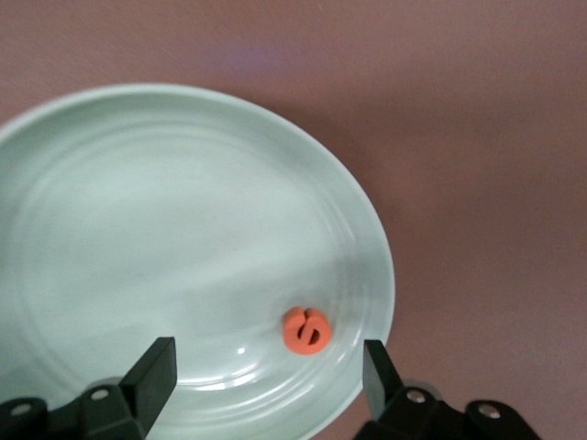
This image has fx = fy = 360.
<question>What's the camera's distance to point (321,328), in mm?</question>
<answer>The camera is 185 mm from point (321,328).</answer>
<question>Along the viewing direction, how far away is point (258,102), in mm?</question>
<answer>Somewhere near 155 mm.</answer>
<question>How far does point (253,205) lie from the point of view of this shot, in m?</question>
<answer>Depth: 0.168 m.</answer>
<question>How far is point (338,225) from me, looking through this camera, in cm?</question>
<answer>I'd say 17.0 cm.</answer>
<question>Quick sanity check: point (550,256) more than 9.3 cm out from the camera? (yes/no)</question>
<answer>Yes</answer>
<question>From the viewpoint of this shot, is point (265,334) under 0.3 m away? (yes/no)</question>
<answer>Yes</answer>
